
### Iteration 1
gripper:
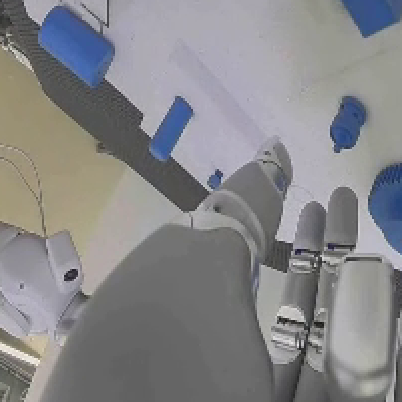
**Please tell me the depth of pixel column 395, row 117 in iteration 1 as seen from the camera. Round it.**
~0.10 metres

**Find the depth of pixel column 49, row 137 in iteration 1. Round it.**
~2.34 metres


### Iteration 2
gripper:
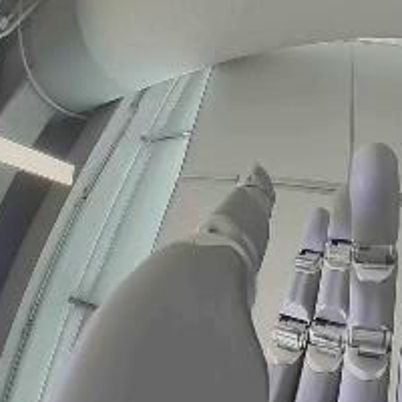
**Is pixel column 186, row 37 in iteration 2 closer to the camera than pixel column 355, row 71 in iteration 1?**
No


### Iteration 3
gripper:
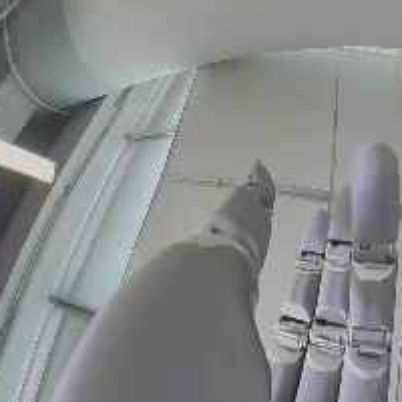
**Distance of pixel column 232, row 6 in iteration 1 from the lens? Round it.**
~0.12 metres

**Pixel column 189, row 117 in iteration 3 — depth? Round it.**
~1.78 metres

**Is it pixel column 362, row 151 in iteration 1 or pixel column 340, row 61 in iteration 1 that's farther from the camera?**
Pixel column 362, row 151 in iteration 1

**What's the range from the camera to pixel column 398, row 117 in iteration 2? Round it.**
~1.08 metres

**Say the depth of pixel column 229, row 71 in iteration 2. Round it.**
~1.91 metres

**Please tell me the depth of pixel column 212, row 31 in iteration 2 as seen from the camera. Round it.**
~1.17 metres

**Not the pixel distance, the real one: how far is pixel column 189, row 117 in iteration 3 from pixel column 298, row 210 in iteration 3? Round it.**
~0.95 metres

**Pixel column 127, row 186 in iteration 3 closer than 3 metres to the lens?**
Yes

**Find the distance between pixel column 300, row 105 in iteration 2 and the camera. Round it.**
~1.41 metres

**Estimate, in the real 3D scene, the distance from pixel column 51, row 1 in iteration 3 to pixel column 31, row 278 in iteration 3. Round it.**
~1.23 metres

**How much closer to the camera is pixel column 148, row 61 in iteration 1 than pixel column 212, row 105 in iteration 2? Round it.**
1.61 metres

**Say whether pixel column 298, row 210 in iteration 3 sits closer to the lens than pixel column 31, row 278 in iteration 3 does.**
Yes

